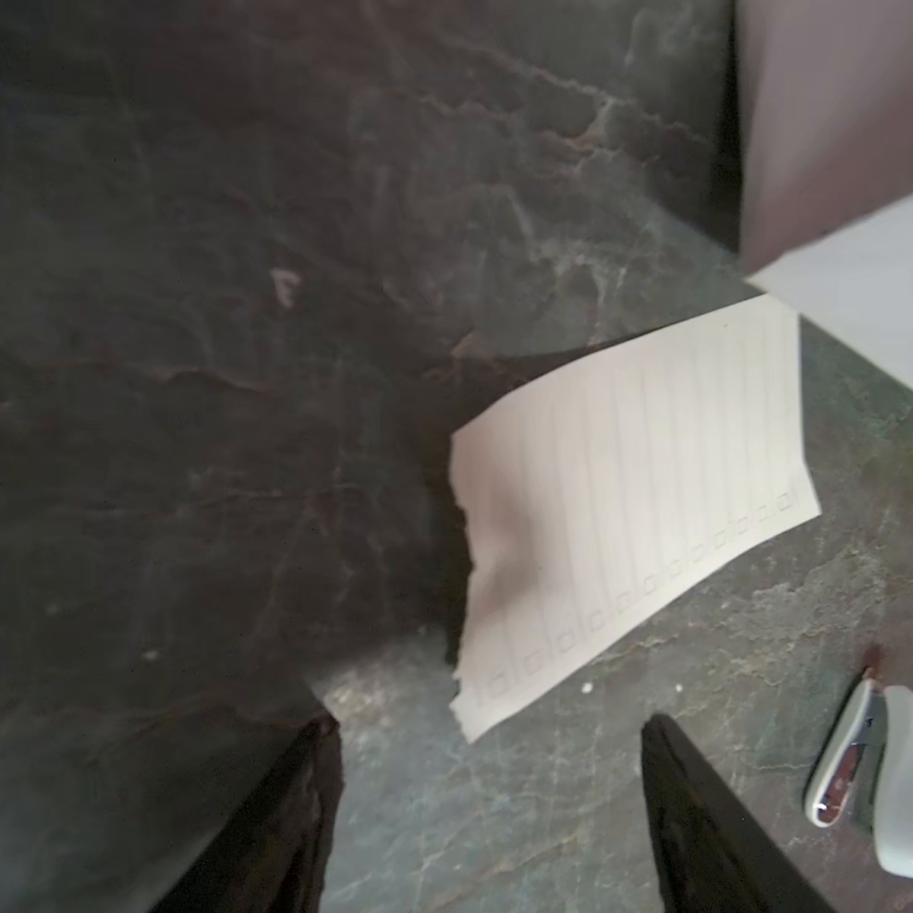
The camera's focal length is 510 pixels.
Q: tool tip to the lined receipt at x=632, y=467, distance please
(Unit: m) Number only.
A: 0.069
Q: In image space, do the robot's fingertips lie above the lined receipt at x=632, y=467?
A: no
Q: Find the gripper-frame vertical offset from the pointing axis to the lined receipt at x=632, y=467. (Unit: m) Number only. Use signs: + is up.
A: 0.026
